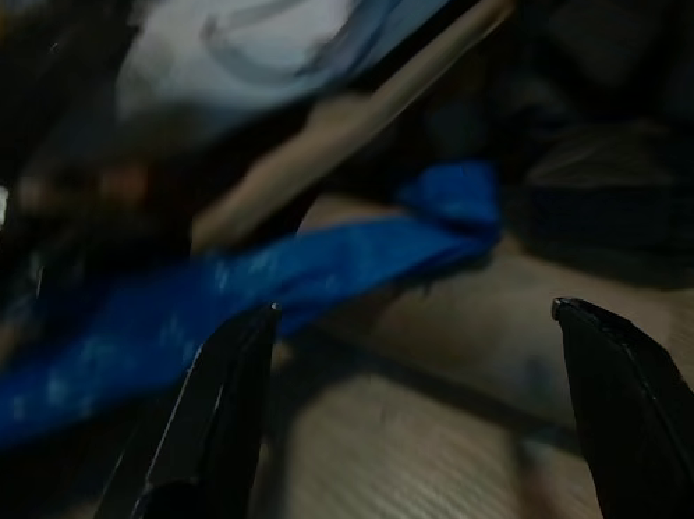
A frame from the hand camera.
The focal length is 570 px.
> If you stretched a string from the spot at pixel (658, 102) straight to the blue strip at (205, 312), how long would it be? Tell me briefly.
Roughly 0.110 meters in a straight line.
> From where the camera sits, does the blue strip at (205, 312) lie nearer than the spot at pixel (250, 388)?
no
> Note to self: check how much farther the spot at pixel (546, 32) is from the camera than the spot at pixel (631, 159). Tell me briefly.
Depth difference is 0.021 meters.
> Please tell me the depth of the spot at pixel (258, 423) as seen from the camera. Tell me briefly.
0.091 meters.
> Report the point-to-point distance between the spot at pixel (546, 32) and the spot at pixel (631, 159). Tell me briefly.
Around 0.044 meters.
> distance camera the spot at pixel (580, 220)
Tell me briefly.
About 0.129 meters from the camera.
